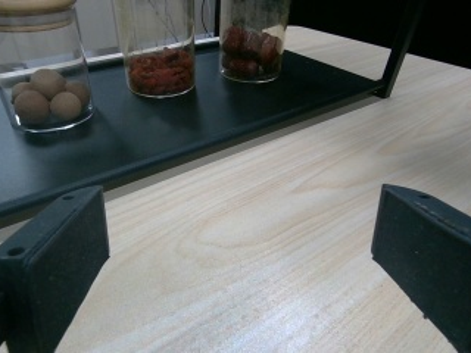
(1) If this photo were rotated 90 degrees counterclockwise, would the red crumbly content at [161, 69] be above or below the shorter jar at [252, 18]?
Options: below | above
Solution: below
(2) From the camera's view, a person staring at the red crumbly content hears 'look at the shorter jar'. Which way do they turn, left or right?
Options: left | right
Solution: right
